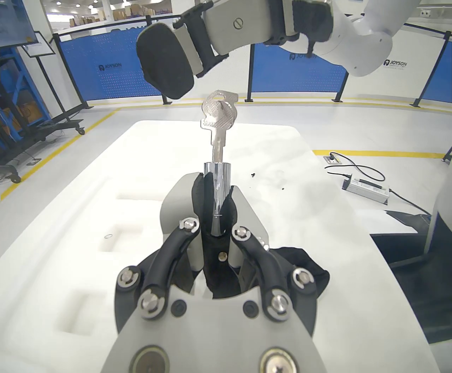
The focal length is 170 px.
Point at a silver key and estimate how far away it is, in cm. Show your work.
Location: (220, 112)
Opposite edges: (200, 125), (230, 127)
Apparent size = √((230 − 200)² + (127 − 125)²) = 30 px
Physical size ≈ 2.2 cm
Depth = focal length × physical size ÷ apparent size = 170 × 2.2 ÷ 30 = 12.5 cm
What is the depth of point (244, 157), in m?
0.452
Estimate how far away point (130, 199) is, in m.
0.302
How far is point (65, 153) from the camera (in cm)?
173.5
